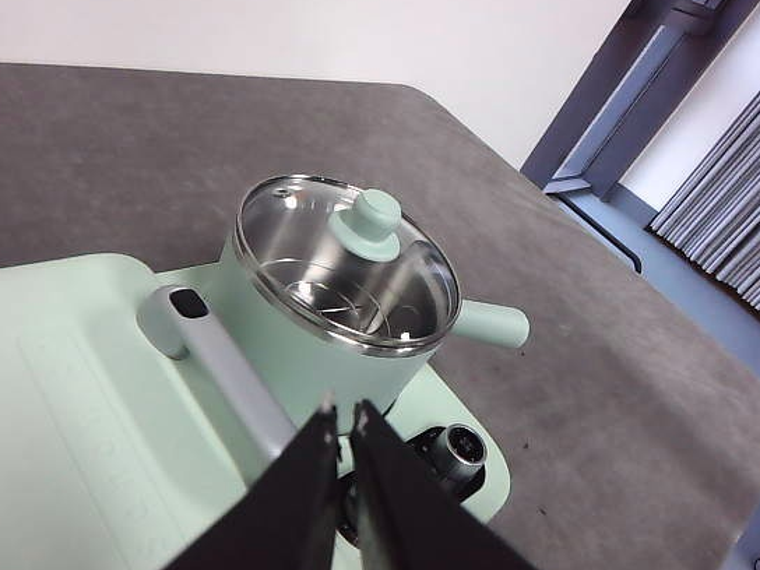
Reading across the image the way English is read, which one comes earlier, the pot handle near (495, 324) or the lid?
Answer: the lid
Starting your eye at the lid in the image and moving it to the pot handle, does your gaze move left or right?
Answer: right
